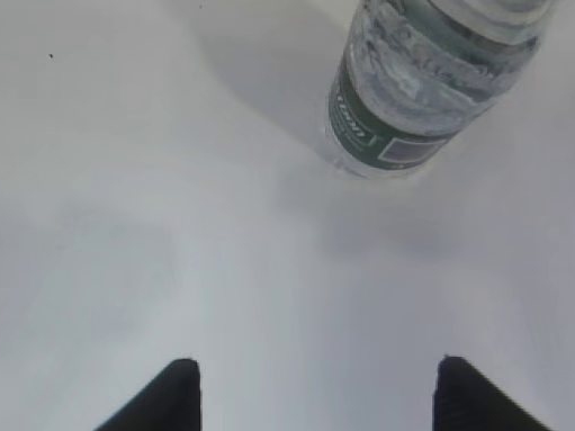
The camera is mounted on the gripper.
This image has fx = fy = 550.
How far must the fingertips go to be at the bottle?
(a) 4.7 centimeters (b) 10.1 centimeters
(b)

